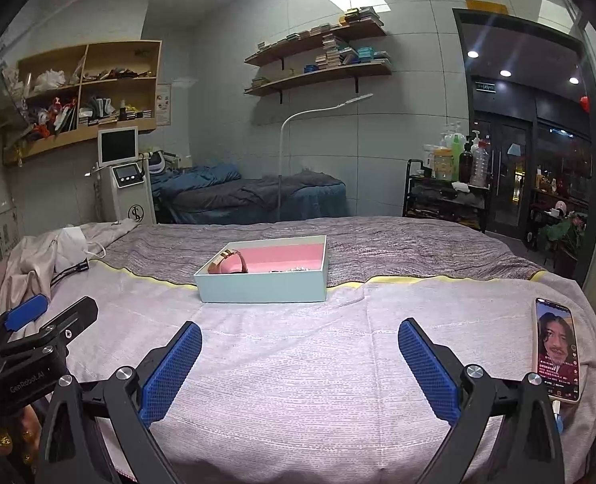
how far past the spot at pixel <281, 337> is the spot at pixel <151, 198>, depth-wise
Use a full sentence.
The spot at pixel <151, 198> is more remote from the camera than the spot at pixel <281, 337> by 133 cm.

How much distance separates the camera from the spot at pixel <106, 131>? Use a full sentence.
The estimated depth of the spot at pixel <106, 131> from the camera is 127 cm.

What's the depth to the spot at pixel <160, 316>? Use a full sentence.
The distance between the camera and the spot at pixel <160, 316> comes out to 32 cm.

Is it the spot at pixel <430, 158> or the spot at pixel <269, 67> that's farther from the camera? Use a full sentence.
Depth comparison of the spot at pixel <430, 158> and the spot at pixel <269, 67>: the farther is the spot at pixel <269, 67>.

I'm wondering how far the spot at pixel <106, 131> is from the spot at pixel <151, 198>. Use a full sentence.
From the spot at pixel <151, 198> to the spot at pixel <106, 131> it is 68 cm.

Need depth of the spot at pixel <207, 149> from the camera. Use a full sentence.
The camera sees the spot at pixel <207, 149> at a depth of 263 cm.

